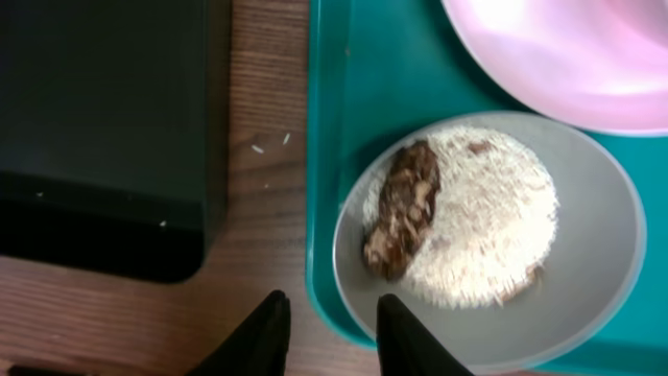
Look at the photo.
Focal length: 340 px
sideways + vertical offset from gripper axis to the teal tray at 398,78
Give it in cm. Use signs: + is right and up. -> (+3.1, +4.8)
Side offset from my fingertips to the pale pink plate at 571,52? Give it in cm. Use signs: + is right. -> +9.7
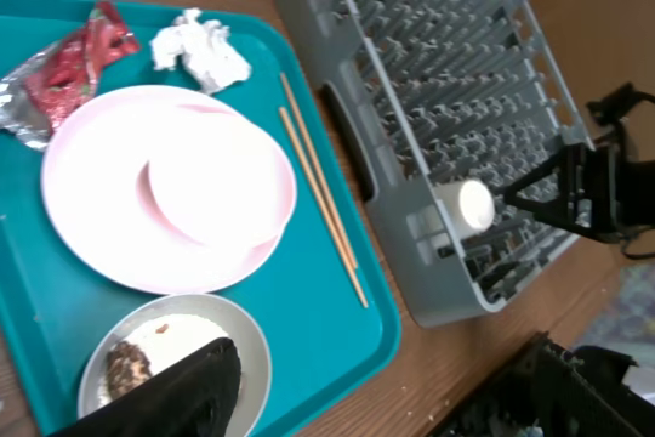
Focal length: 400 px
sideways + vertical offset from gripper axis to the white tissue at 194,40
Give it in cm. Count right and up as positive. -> (-17.4, +6.2)
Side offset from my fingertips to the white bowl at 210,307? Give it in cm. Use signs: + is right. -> -14.1
